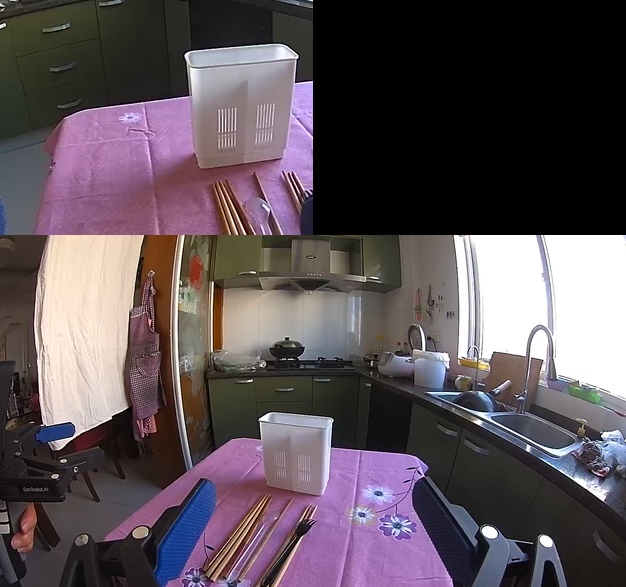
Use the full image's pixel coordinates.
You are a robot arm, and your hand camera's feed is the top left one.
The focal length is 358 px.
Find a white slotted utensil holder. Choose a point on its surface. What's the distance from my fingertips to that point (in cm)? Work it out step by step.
Where the fingertips would meet: at (151, 192), depth ≈ 13.1 cm
White slotted utensil holder: at (240, 106), depth ≈ 45.4 cm
Ahead = object depth − fingertip depth = 45.4 − 13.1 = 32.3 cm
Right of the fingertips ≈ 11.5 cm
Down from the fingertips ≈ -2.5 cm
Distance = √(ahead² + right² + down²) = √(32.3² + 11.5² + (-2.5)²) = 34.4 cm
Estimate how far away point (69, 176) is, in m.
0.515
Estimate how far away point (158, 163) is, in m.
0.524
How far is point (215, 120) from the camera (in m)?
0.463
